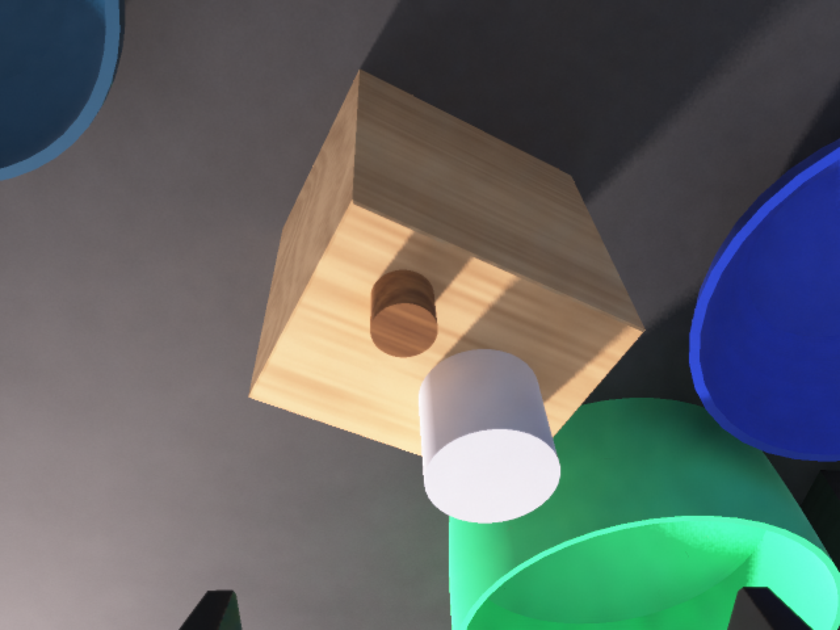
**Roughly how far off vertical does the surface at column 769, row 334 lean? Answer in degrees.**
~56°

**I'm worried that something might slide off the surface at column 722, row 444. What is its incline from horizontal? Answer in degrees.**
~87°

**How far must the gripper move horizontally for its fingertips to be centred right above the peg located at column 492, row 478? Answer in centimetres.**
~1.5 centimetres

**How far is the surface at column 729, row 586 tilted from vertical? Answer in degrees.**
~6°

